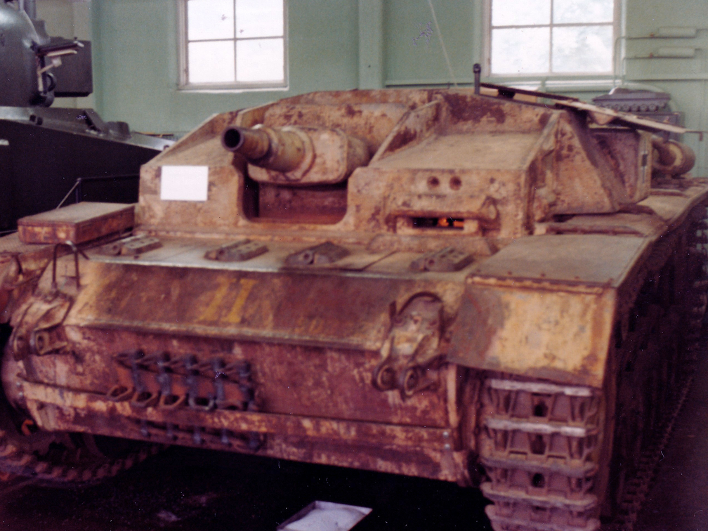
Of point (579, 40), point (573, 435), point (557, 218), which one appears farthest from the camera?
point (579, 40)

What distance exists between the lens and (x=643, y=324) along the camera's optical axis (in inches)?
168

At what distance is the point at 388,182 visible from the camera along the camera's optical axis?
12.7ft

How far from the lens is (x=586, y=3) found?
8561mm

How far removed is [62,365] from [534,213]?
2122mm

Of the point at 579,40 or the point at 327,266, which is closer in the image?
the point at 327,266

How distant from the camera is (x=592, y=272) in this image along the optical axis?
2.89 m

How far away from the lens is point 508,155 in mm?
3918

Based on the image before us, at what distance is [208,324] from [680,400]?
12.7 feet

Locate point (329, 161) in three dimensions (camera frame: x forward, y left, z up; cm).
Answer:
(402, 11, 48)

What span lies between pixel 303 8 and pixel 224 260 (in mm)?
6256

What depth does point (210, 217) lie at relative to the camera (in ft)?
14.0

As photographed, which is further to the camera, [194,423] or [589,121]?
[589,121]

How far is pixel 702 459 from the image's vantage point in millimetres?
5004

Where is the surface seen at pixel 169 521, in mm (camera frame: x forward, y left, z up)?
(4179, 896, -1245)

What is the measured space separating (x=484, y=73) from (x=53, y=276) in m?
6.09

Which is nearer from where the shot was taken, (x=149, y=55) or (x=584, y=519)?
(x=584, y=519)

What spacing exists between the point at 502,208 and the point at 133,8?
7.53m

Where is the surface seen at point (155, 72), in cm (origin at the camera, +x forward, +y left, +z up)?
(1001, 230, 224)

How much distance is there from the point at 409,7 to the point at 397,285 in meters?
6.23

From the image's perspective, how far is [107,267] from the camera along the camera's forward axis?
3684 millimetres

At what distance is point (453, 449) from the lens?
9.96 feet

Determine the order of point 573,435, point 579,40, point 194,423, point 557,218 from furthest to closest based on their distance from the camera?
1. point 579,40
2. point 557,218
3. point 194,423
4. point 573,435
